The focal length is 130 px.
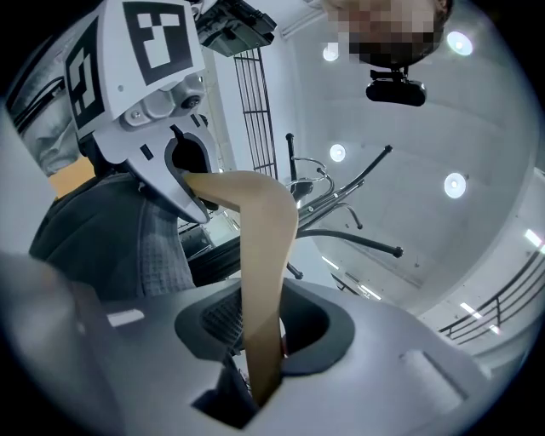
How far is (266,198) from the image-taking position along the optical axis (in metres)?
0.109

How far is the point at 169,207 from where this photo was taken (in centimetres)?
10.0

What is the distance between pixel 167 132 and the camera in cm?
8.2

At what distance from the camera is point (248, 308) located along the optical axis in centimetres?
7.8

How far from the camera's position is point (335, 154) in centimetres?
359.0

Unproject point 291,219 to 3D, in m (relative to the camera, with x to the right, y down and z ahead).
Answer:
(0.016, 0.003, 0.102)

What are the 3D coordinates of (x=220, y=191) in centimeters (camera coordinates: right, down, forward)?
(-4.3, -2.0, 10.3)

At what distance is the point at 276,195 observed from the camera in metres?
0.109

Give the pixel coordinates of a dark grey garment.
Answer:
(140, 248)

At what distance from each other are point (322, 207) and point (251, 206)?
0.246 m

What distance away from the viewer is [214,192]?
10.3 cm

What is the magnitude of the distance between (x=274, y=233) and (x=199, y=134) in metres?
0.133

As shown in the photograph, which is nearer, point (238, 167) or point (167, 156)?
point (167, 156)

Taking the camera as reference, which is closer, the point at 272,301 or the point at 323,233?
the point at 272,301

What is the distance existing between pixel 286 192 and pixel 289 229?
0.033 m

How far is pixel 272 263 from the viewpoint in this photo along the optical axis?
3.55 inches

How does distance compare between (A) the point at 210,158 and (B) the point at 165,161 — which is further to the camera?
(A) the point at 210,158

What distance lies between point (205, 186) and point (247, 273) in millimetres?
84
